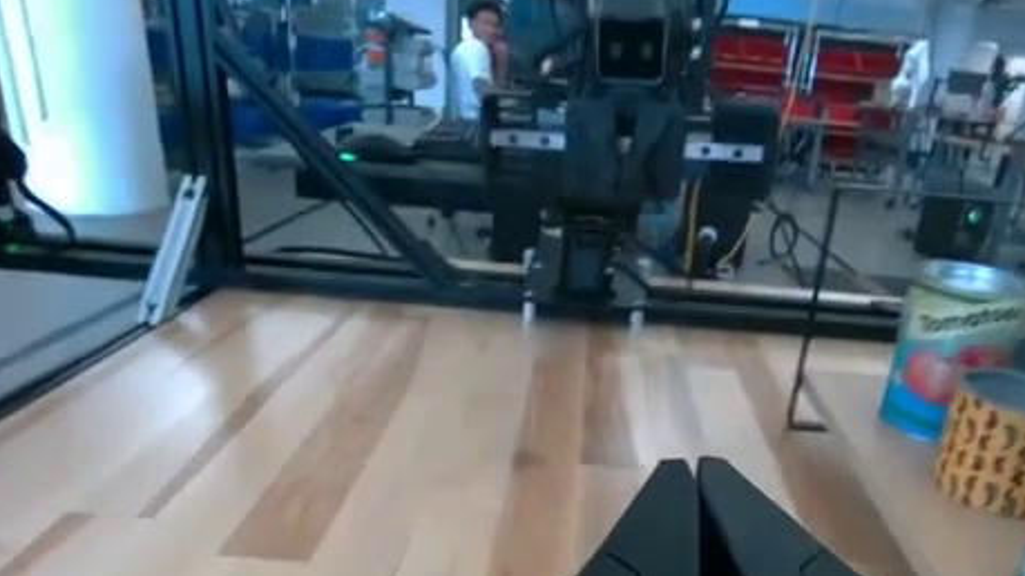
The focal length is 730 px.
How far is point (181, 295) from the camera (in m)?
0.683
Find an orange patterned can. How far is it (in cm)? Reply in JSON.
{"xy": [1012, 409], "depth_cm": 36.2}
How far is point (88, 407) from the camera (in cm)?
47.9
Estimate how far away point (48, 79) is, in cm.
319.2
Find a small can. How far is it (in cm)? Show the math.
Position in the image: (968, 300)
Edges: (927, 438), (978, 264)
Apparent size = sqrt((978 - 927)^2 + (438 - 264)^2) = 181 px
True size ≈ 10.9 cm
Distance = focal length * true size / apparent size = 730 * 10.9 / 181 = 44.0 cm
